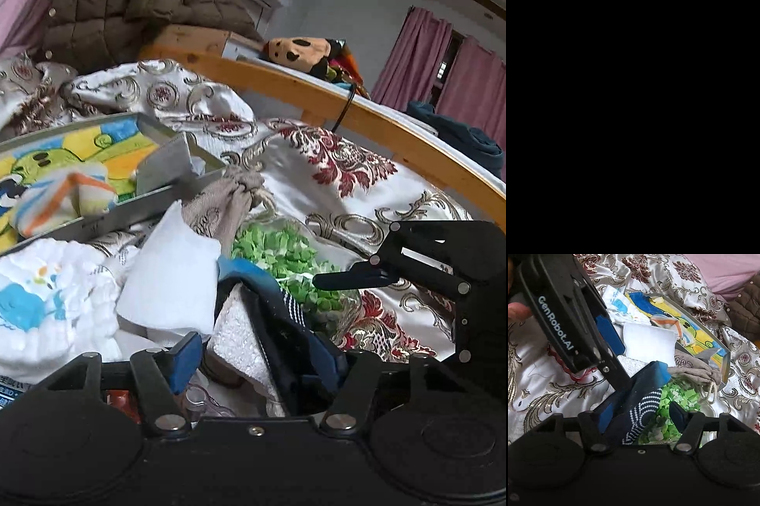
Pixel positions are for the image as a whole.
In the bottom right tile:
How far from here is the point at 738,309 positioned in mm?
581

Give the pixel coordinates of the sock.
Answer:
[637, 406]

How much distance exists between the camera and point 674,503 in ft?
0.100

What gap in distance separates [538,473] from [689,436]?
72mm

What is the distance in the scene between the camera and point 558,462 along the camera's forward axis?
0.045m

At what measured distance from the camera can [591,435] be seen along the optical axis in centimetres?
7.0

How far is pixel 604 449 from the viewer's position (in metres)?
0.057

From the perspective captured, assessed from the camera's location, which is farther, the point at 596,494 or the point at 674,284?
the point at 674,284

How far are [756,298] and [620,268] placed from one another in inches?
28.18

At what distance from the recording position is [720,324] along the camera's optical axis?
671 mm

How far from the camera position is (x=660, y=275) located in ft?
1.839

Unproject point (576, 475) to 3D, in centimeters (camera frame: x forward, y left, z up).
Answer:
(4.1, 2.2, -3.4)

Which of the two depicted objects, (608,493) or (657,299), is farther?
(657,299)

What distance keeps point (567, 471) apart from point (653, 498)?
3.1 cm

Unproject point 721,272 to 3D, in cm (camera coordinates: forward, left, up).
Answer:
(65.8, -58.2, 75.5)

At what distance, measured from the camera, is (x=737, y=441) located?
51mm

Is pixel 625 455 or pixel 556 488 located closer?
pixel 556 488

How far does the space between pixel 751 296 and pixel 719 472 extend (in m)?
0.915
